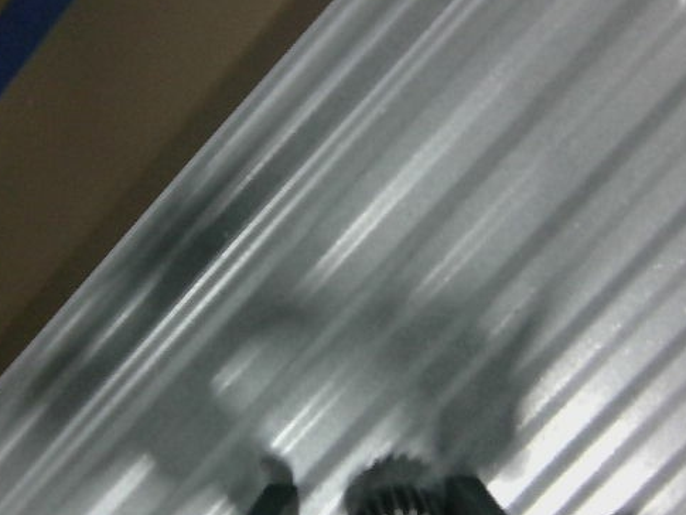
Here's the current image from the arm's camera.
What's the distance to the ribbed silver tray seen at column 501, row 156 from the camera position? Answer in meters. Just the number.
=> 0.140
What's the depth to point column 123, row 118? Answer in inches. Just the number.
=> 5.4
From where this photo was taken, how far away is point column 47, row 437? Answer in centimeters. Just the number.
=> 13.9
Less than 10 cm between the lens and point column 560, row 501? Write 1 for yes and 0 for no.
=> 0
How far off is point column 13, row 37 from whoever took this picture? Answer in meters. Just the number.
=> 0.134
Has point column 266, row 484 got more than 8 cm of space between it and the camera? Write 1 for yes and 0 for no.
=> 1
